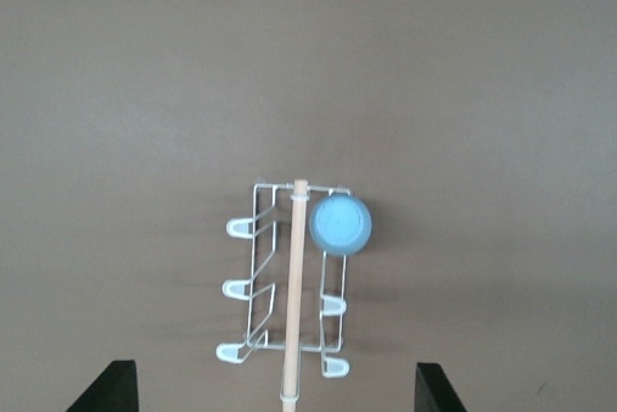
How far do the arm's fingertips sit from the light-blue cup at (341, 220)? I estimate 0.344 m.
